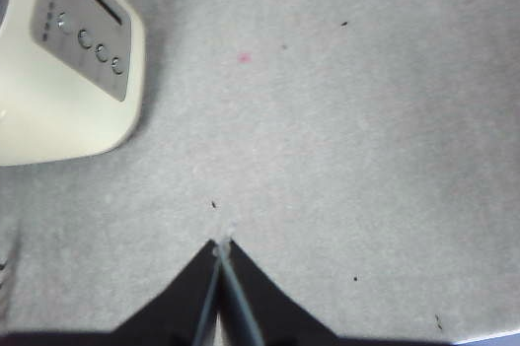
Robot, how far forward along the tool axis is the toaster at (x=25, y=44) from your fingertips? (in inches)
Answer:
approximately 6.4 in
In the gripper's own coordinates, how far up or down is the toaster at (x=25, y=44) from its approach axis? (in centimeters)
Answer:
up 4.1 cm
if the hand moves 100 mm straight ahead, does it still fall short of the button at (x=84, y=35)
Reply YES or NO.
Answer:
YES
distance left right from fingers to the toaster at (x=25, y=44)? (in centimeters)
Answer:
left 12.3 cm
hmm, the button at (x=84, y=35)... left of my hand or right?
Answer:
left
